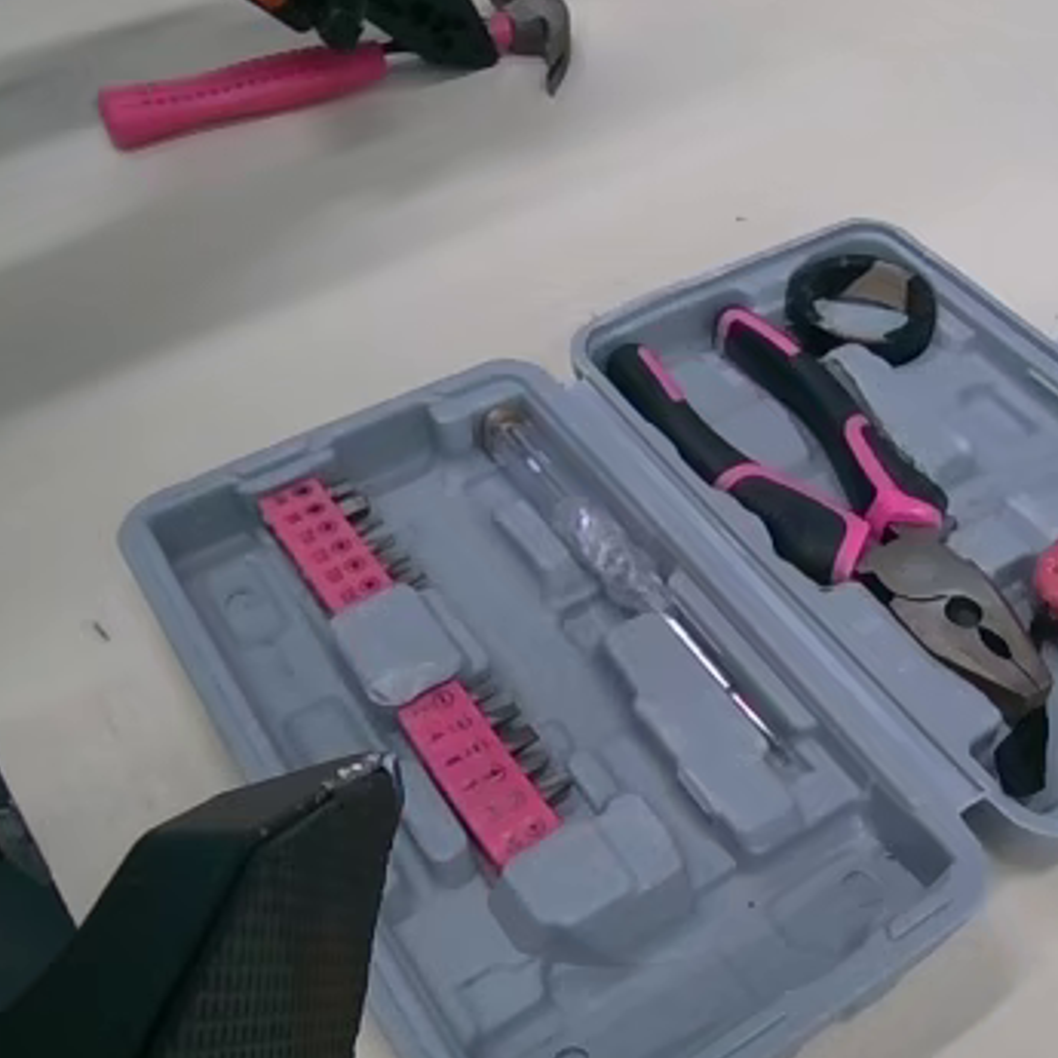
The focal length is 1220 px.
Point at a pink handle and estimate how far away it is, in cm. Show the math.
Position in the image: (145, 115)
Edges: (101, 121), (384, 65)
Span in the image = sqrt((384 - 101)^2 + (121 - 65)^2) = 288 px
Actual span ≈ 10.4 cm
Distance = focal length * actual span / span in the image = 1220 * 10.4 / 288 = 44.1 cm
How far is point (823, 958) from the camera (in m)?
0.247
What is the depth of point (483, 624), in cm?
29.4
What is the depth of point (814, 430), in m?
0.338
